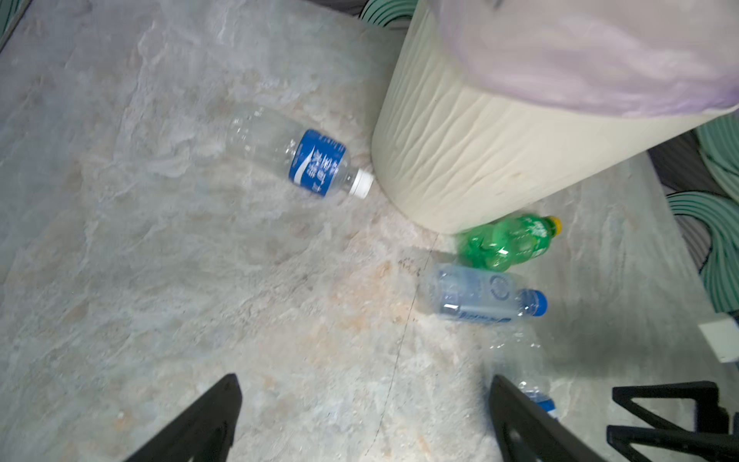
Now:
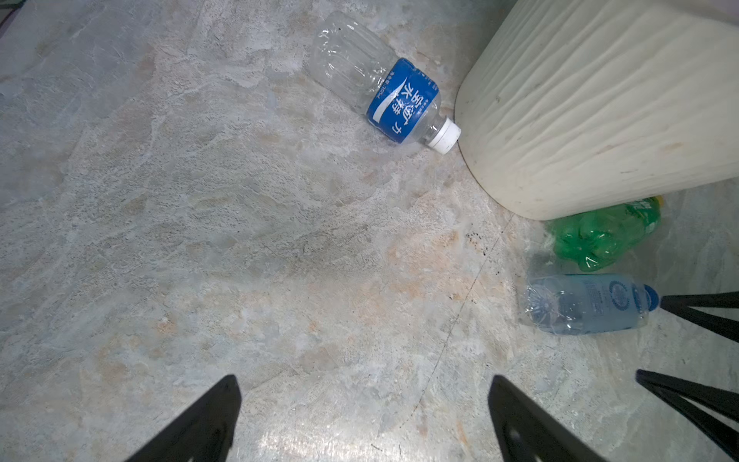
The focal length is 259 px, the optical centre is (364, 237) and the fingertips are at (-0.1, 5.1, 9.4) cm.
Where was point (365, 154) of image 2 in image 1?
[296, 212]
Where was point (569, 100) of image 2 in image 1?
[439, 149]
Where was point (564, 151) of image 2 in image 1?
[451, 185]
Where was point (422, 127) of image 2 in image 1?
[338, 181]
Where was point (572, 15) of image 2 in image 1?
[423, 89]
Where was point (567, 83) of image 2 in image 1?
[434, 137]
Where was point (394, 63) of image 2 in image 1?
[302, 136]
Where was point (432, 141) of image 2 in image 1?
[351, 190]
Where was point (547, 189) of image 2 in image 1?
[453, 212]
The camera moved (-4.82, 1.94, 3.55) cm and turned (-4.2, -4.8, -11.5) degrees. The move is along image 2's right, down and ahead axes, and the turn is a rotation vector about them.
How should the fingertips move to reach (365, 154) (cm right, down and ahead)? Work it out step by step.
Same point in image 1: (296, 212)
Lens distortion: small
Corrected for the turn = (296, 212) rotated by (4.2, 4.8, 11.5) degrees = (326, 183)
Parallax in x = 326 − 365 = -39 px
Pixels from centre = 326 − 364 = -38 px
Depth = (focal length × move right − pixels from centre × move ahead) / parallax = (259 × (-4.82) − (-38) × 3.55) / (-39) = (-1248.38 − (-134.9)) / (-39) = -1113.48 / (-39) = 28.6 cm
Right of the camera ≈ 0.1 cm
Down from the camera ≈ -8.6 cm
Offset = (right, down, depth) − fingertips = (0.1, -8.6, 28.6) − (-0.1, 5.1, 9.4) = (0.2, -13.7, 19.2) cm
Between the fingers? no
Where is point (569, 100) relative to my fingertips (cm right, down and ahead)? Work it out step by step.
Same point in image 1: (439, 149)
Lens distortion: small
Corrected for the turn = (439, 149) rotated by (4.2, 4.8, 11.5) degrees = (485, 144)
Parallax in x = 485 − 569 = -84 px
Pixels from centre = 485 − 364 = 121 px
Depth = (focal length × move right − pixels from centre × move ahead) / parallax = (259 × (-4.82) − 121 × 3.55) / (-84) = (-1248.38 − 429.55) / (-84) = -1677.93 / (-84) = 20.0 cm
Right of the camera ≈ 15.9 cm
Down from the camera ≈ -9.9 cm
Offset = (right, down, depth) − fingertips = (15.9, -9.9, 20.0) − (-0.1, 5.1, 9.4) = (16.0, -15.0, 10.6) cm
Between the fingers? no
